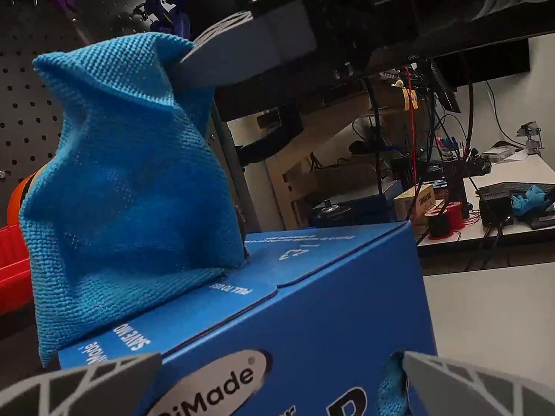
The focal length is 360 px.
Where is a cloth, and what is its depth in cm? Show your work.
Pixel: (129, 223)
Edges: (91, 45), (143, 310)
Size in pixels = sqrt((143 - 91)^2 + (310 - 45)^2) = 270 px
Physical size: about 12.7 cm
Depth = focal length * physical size / size in pixels = 360 * 12.7 / 270 = 16.9 cm
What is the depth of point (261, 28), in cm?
15.6
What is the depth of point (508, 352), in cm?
42.4
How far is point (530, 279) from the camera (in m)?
0.575
